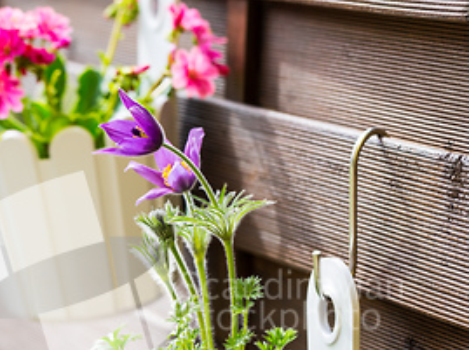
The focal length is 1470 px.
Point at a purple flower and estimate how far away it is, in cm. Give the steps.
Location: (171, 169)
Endpoints: (136, 201), (204, 134)
Span in the image = √((204 − 136)² + (201 − 134)²) = 95 px
Actual span ≈ 5.2 cm
Distance = focal length × actual span / span in the image = 1470 × 5.2 / 95 = 80.5 cm
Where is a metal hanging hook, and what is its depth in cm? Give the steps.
Location: (351, 208)
Endpoints: (319, 296), (372, 127)
Span in the image = √((372 − 319)² + (296 − 127)²) = 177 px
Actual span ≈ 10.3 cm
Distance = focal length × actual span / span in the image = 1470 × 10.3 / 177 = 85.5 cm
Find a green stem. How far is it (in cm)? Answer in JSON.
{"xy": [234, 333], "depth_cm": 83.2}
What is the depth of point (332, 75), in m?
0.910
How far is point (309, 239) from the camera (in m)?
0.928
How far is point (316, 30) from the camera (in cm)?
92.0
